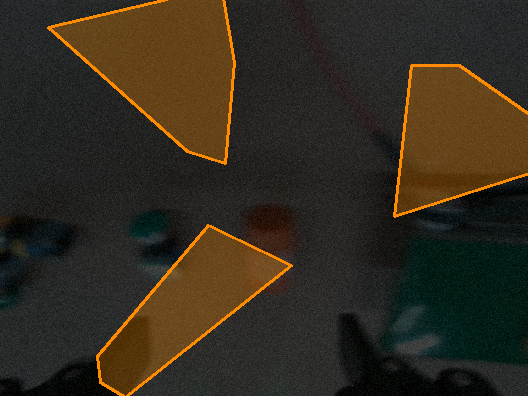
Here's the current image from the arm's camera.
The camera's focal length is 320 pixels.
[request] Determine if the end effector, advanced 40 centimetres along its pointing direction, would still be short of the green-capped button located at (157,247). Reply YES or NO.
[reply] NO
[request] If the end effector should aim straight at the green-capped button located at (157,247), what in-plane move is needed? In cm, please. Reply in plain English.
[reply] 10.1 centimetres to the left and 0.2 centimetres up in the tool frame.
